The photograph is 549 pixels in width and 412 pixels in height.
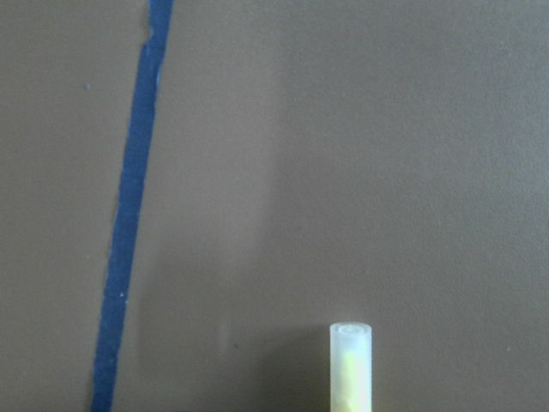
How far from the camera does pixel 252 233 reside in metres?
0.159

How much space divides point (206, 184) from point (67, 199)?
5.7 cm

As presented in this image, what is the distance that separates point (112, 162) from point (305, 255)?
3.39 inches

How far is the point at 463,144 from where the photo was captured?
0.154 m

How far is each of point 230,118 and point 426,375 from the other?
0.420 feet

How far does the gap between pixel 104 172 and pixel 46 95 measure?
3.9cm

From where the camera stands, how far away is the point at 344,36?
0.510 ft

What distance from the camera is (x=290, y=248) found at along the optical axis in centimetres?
15.8

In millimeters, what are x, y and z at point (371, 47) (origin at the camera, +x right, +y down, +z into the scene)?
(38, -61, 155)

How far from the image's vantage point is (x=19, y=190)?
16.2 centimetres

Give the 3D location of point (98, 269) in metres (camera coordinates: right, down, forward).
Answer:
(-0.072, 0.026, 0.161)

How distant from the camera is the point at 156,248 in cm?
16.0

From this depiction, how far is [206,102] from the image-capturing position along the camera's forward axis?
0.519 ft

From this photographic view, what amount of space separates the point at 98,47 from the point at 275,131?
0.260 feet

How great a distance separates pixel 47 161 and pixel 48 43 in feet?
0.157

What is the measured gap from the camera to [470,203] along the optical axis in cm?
15.5

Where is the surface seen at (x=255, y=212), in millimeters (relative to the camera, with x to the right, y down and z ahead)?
(-8, 3, 158)

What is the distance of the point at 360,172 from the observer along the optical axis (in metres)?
0.156
